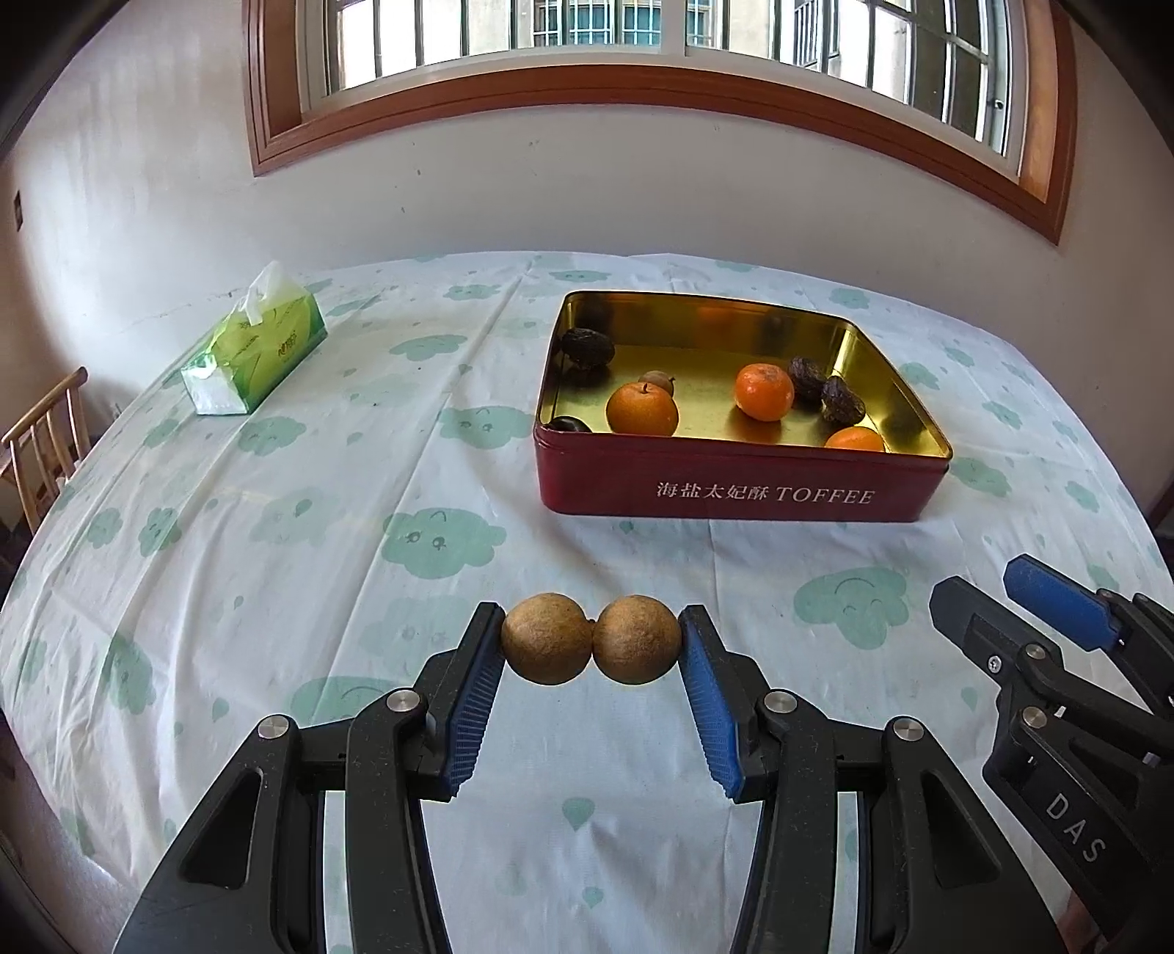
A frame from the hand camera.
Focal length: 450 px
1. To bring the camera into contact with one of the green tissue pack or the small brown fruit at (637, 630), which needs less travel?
The small brown fruit.
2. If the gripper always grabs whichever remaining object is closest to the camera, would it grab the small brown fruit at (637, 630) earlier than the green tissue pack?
Yes.
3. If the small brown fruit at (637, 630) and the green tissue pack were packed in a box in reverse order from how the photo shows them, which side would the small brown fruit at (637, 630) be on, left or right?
Left.
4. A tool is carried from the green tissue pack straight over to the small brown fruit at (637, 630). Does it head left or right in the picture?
Right.
